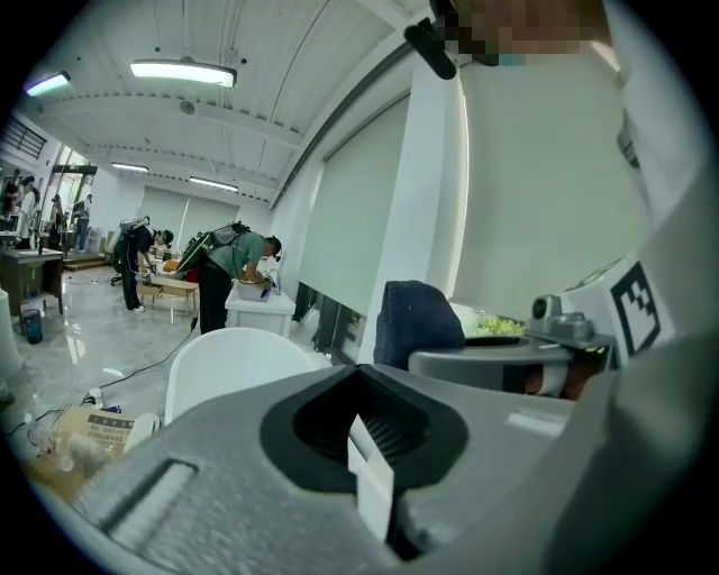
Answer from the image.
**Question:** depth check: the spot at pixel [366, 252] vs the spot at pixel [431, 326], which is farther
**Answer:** spot at pixel [366, 252]

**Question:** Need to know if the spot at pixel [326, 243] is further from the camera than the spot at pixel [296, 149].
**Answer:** no

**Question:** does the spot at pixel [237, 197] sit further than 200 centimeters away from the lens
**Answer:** yes

